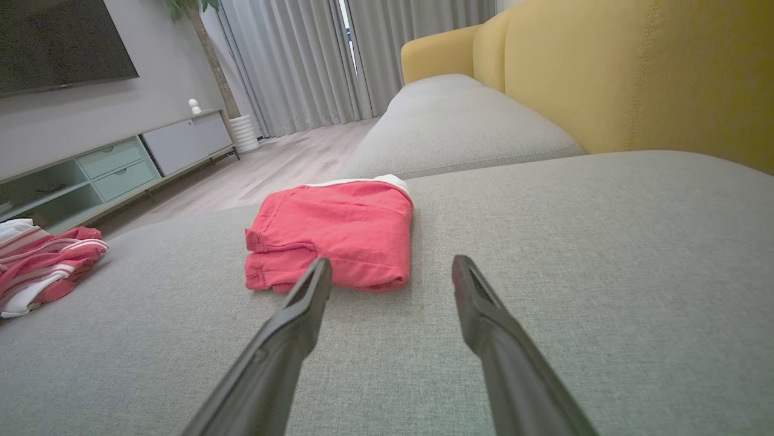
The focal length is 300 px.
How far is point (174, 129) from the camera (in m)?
2.21
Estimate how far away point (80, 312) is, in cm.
31.8
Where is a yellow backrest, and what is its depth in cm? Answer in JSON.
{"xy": [643, 71], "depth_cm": 46.4}
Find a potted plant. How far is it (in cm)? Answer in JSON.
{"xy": [237, 120], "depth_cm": 301.4}
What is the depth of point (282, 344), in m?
0.07
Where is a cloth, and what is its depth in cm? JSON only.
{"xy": [340, 220], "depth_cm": 27.6}
